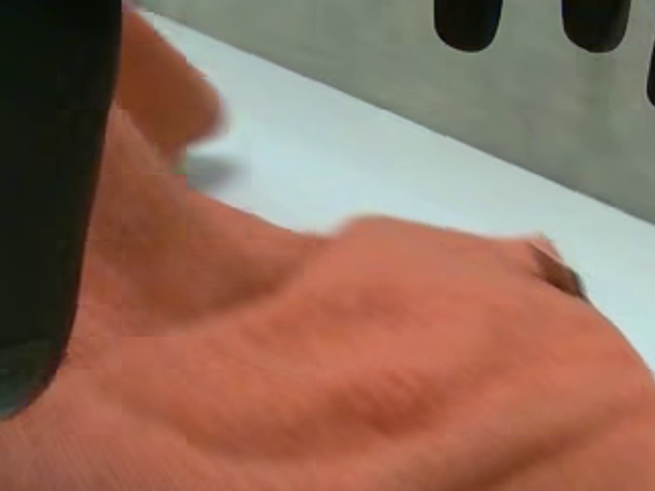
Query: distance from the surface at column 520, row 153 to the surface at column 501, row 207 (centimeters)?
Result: 13.9 centimeters
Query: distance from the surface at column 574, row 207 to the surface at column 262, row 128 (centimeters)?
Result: 26.7 centimeters
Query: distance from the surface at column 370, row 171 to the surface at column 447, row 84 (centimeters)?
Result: 18.7 centimeters
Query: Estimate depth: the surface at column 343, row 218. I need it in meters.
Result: 0.536 meters
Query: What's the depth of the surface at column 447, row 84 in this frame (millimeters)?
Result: 775 millimeters
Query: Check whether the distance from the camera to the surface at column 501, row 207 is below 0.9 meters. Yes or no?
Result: Yes
